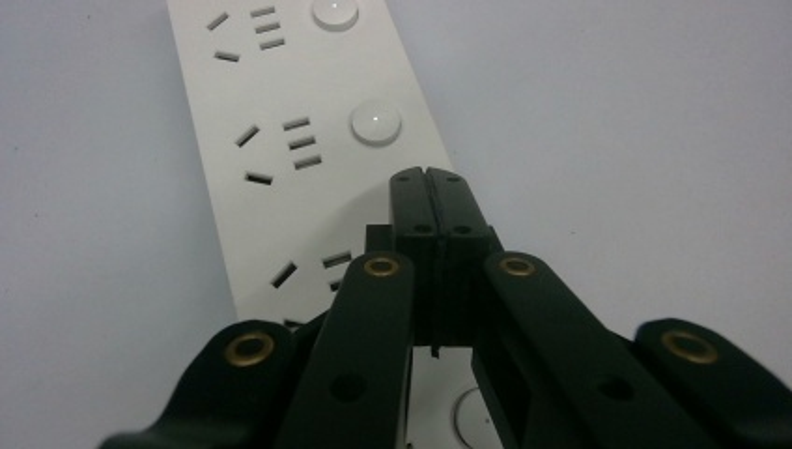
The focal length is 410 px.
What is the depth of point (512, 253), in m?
0.081
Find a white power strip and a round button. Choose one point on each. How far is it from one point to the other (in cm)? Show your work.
White power strip: at (312, 118), depth ≈ 11.9 cm
Round button: at (374, 116), depth ≈ 11.9 cm
Offset in the image plane ≈ 1.8 cm
Depth offset = 11.9 - 11.9 = 0.0 cm
Distance = sqrt(offset in the image plane^2 + depth offset^2) = sqrt(1.8^2 + 0.0^2) = 1.8 cm
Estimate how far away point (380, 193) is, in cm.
11.4
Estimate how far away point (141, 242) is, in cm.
13.6
